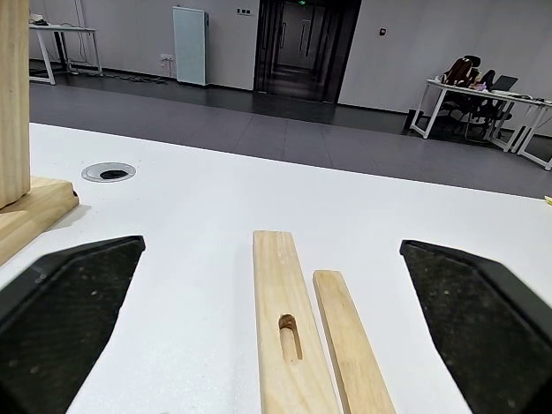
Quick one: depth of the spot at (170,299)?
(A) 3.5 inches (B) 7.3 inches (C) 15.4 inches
(B) 7.3 inches
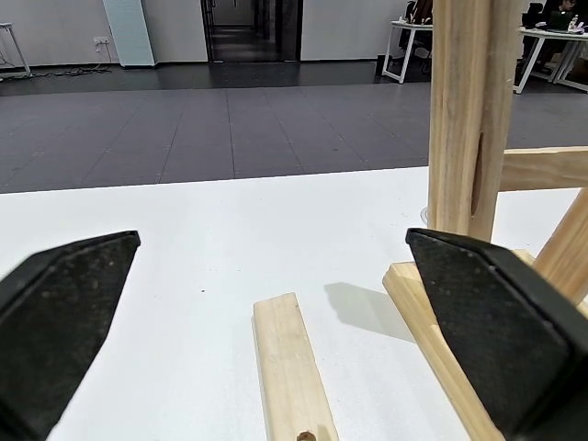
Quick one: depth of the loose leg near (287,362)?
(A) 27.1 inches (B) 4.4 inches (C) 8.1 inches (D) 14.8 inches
(C) 8.1 inches
